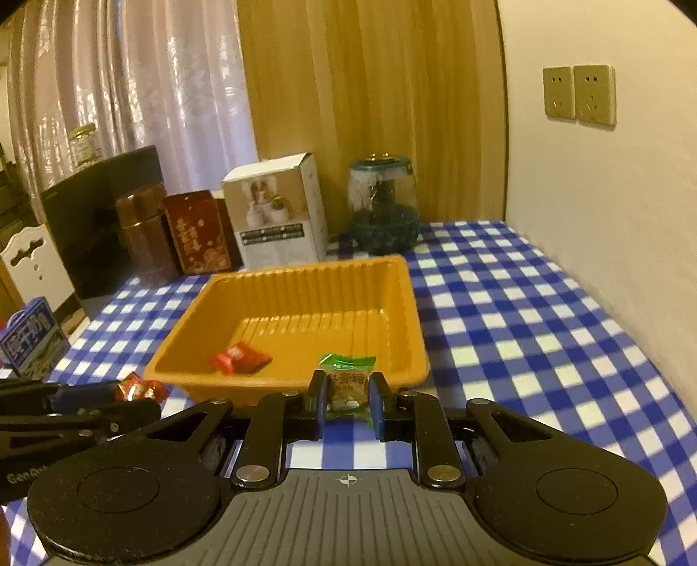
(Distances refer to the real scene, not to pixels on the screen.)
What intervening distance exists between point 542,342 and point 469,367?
0.104 metres

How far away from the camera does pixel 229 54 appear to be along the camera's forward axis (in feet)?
3.487

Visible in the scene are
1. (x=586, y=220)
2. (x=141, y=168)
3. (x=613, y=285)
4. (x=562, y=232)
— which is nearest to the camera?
(x=613, y=285)

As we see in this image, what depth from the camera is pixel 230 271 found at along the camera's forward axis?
23.37 inches

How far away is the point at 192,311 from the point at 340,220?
1.228ft

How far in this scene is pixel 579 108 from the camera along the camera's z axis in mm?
322

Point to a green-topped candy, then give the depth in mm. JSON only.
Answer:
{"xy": [347, 383], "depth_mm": 133}

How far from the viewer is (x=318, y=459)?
260 millimetres

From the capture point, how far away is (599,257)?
368mm

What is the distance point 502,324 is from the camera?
14.88 inches

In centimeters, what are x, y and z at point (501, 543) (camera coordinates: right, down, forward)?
(2.5, 3.9, 3.7)

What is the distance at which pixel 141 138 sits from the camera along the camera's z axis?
4.005 feet

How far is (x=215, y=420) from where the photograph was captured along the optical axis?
0.252ft

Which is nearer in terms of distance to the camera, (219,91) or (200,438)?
(200,438)

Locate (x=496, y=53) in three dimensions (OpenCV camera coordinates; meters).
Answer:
(0.297, -0.497, 0.462)

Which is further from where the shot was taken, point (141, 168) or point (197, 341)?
point (141, 168)

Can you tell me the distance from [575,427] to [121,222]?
2.494ft

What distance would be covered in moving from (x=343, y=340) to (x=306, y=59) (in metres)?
0.503
